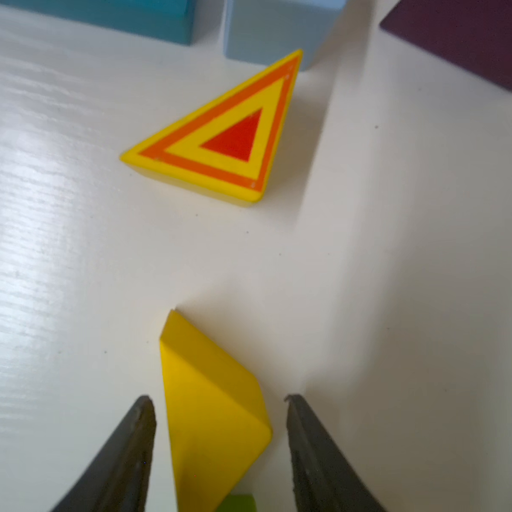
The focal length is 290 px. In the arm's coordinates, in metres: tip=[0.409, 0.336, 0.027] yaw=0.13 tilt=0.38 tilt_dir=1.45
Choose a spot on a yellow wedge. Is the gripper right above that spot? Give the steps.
Yellow wedge: at (200, 368)
Where the gripper would land: (218, 414)
Gap right in the picture ≈ -0.006 m
Gap up in the picture ≈ 0.020 m
Picture right, in the arm's axes = (cos(yaw), sin(yaw)) = (cos(0.13), sin(0.13)) = (0.992, 0.130)
Picture up, in the arm's axes = (-sin(yaw), cos(yaw)) = (-0.130, 0.992)
Move = gap right × picture right + gap up × picture up = -0.006 × (0.992, 0.130) + 0.020 × (-0.130, 0.992) = (-0.009, 0.019) m
New position = tip + move = (0.409, 0.336) + (-0.009, 0.019) = (0.400, 0.355) m
Length of the move = √((-0.009)² + 0.019²) = 0.021 m
Lined up (within 0.02 m)? 0.021 ≥ 0.02, so no
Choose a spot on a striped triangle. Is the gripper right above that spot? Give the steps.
Striped triangle: at (226, 146)
Where the gripper would land: (218, 414)
Gap right in the picture ≈ 0.000 m
Gap up in the picture ≈ 0.079 m
Picture right, in the arm's axes = (cos(yaw), sin(yaw)) = (cos(0.13), sin(0.13)) = (0.992, 0.130)
Picture up, in the arm's axes = (-sin(yaw), cos(yaw)) = (-0.130, 0.992)
Move = gap right × picture right + gap up × picture up = 0.000 × (0.992, 0.130) + 0.079 × (-0.130, 0.992) = (-0.010, 0.078) m
New position = tip + move = (0.409, 0.336) + (-0.010, 0.078) = (0.399, 0.414) m
Length of the move = √((-0.010)² + 0.078²) = 0.079 m
Lined up (within 0.02 m)? 0.079 ≥ 0.02, so no
